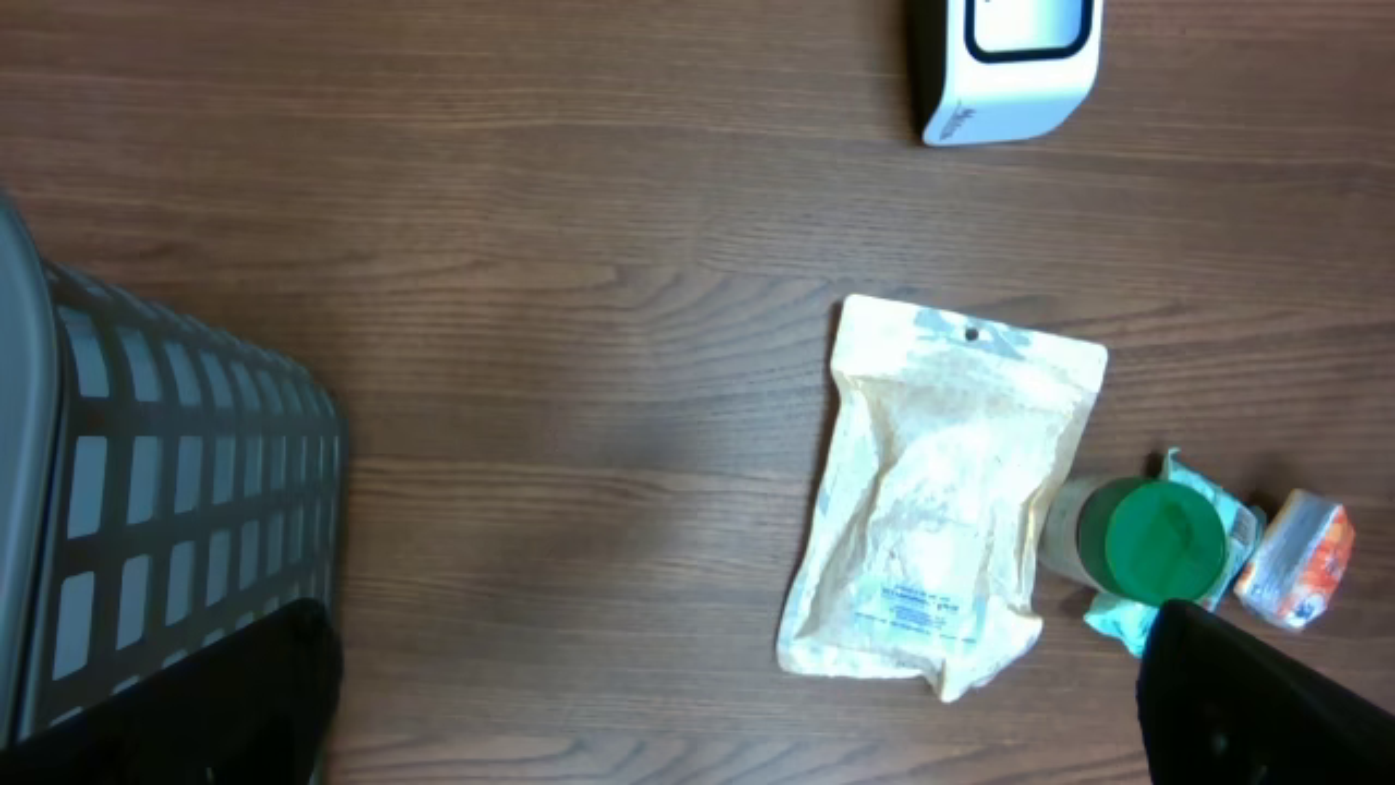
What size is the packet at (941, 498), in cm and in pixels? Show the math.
Physical size ≈ 21.7 cm
Edge pixels: (905, 677), (977, 320)
Apparent size = sqrt((977 - 905)^2 + (677 - 320)^2) = 364 px
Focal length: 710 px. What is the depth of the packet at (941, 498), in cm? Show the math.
Distance from the camera = focal length * physical size / apparent size = 710 * 21.7 / 364 = 42.3 cm
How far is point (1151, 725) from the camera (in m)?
0.091
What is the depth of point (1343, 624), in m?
0.454
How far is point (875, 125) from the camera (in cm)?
44.6
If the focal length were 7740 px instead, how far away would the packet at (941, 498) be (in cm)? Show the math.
Distance from the camera = focal length * physical size / apparent size = 7740 * 21.7 / 364 = 461.4 cm
